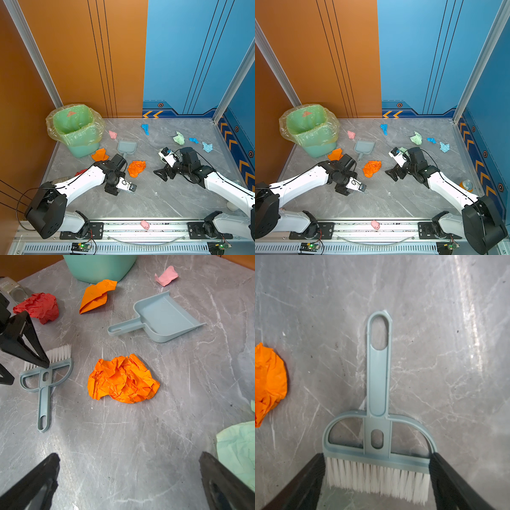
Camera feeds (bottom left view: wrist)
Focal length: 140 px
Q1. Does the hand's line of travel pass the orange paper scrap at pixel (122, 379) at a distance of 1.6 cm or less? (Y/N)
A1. N.

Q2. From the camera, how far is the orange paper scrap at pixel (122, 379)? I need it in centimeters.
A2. 24.8 cm.

